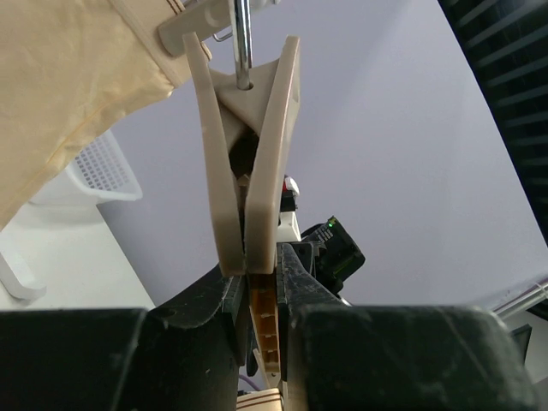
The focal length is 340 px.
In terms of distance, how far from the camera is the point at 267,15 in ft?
2.585

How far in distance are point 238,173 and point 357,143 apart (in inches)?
30.31

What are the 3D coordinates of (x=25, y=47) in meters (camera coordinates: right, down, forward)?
(-0.141, -0.092, 0.187)

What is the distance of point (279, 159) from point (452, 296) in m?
0.922

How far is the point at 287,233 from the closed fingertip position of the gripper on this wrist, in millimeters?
186

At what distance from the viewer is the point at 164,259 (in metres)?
0.818

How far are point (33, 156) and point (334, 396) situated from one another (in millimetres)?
245

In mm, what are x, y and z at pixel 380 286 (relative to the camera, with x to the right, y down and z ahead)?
(264, 193, 846)

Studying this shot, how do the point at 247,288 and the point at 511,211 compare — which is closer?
the point at 247,288

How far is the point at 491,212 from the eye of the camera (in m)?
0.844

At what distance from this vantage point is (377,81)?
31.89 inches

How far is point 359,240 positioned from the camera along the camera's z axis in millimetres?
834

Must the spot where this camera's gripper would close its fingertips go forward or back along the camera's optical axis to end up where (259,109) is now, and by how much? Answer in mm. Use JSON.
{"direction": "back", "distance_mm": 49}

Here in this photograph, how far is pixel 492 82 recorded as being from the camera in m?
2.664

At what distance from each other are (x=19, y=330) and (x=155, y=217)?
822 millimetres

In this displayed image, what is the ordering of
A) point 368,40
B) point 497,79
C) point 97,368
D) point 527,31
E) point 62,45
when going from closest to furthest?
1. point 97,368
2. point 62,45
3. point 368,40
4. point 527,31
5. point 497,79

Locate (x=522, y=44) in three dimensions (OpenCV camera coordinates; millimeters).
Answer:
(1685, -1138, 2271)

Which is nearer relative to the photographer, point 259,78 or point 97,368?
point 97,368

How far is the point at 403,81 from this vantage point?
81.3cm

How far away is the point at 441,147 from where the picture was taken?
82.8cm

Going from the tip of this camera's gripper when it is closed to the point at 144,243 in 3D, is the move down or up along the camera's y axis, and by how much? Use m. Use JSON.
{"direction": "down", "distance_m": 0.065}

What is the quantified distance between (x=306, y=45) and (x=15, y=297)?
74.7 cm

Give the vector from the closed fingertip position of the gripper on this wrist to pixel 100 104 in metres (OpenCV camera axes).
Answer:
(-0.107, -0.084, 0.064)

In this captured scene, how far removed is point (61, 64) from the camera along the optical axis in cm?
19.5

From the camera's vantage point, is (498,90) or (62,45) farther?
(498,90)

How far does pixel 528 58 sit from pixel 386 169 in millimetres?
2295

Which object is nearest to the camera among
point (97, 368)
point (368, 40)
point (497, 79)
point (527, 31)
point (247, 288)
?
point (97, 368)
